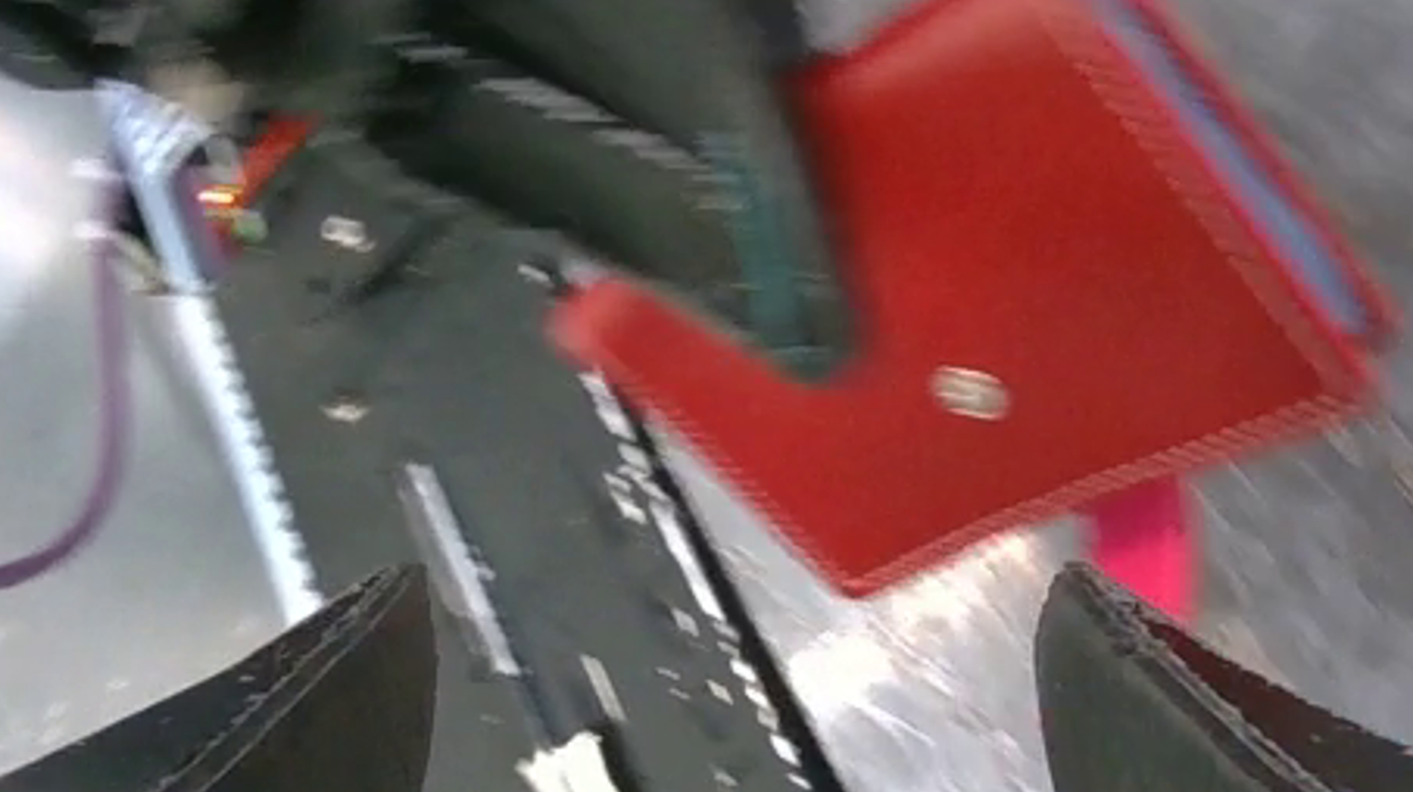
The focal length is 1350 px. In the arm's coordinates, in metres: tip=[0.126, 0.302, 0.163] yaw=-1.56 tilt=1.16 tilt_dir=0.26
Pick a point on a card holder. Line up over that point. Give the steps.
Card holder: pixel (1024, 294)
Where the gripper would land: (1117, 650)
Gap right in the image: about 0.021 m (measured in the arm's xy plane; from this camera angle, the point appears left of the landing spot)
Gap up in the image: about 0.043 m
Image right, in the arm's axes = (cos(yaw), sin(yaw)) = (cos(-1.56), sin(-1.56)) = (0.011, -1.000)
Image up, in the arm's axes = (-sin(yaw), cos(yaw)) = (1.000, 0.011)
Move = gap right * image right + gap up * image up = 0.021 * (0.011, -1.000) + 0.043 * (1.000, 0.011) = (0.043, -0.021) m
Target = tip + move = (0.126, 0.302) + (0.043, -0.021) = (0.169, 0.281) m
Length of the move = sqrt(0.043^2 + (-0.021)^2) = 0.048 m
Lined up before moving (within 0.02 m)? 0.048 >= 0.02, so no
